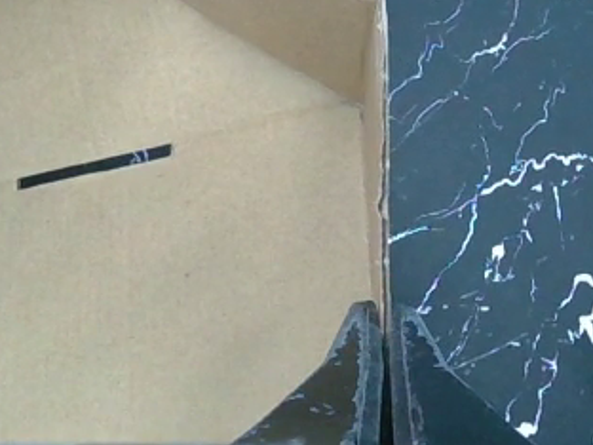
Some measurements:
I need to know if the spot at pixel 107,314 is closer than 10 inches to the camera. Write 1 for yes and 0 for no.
1

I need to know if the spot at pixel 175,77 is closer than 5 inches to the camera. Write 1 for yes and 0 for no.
0

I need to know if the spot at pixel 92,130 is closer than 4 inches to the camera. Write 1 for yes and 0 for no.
0

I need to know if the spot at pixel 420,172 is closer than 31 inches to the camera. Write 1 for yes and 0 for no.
1

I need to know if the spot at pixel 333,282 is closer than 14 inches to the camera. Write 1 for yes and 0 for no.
1

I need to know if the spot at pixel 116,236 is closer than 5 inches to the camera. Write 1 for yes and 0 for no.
0

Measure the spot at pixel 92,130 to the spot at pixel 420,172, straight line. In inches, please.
Somewhere around 6.3 inches.

